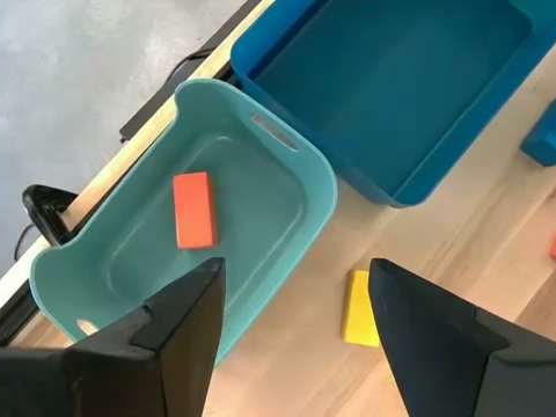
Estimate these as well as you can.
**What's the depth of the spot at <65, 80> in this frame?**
~48.6 in.

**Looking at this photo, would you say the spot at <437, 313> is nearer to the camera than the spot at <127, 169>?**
Yes.

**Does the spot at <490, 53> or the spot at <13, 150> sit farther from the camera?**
The spot at <13, 150>.

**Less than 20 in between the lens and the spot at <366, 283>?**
Yes.

